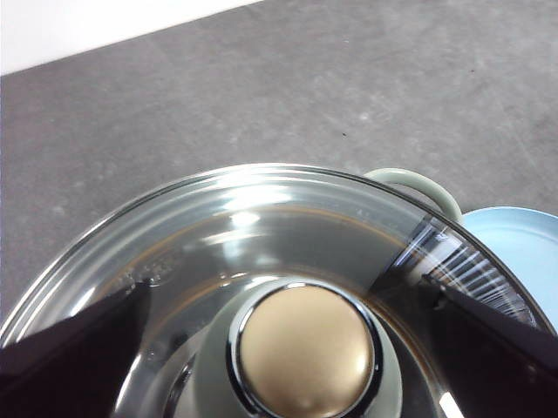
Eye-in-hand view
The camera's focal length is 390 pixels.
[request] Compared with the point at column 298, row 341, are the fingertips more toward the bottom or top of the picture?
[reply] top
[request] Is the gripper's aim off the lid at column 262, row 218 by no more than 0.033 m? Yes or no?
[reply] yes
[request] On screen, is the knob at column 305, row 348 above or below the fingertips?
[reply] below
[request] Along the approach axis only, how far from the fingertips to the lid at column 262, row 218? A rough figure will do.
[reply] roughly 0.09 m
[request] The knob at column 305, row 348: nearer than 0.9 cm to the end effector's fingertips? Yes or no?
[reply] no
